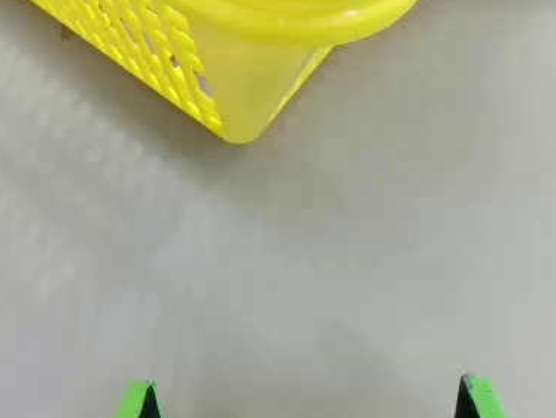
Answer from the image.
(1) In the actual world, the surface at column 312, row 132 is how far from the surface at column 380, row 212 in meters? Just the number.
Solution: 0.05
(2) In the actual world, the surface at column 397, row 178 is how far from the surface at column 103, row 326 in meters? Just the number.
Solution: 0.16
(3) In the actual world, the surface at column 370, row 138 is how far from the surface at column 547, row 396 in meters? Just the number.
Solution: 0.17
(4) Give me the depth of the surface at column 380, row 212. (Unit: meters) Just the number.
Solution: 0.27
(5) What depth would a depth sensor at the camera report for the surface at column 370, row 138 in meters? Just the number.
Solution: 0.27
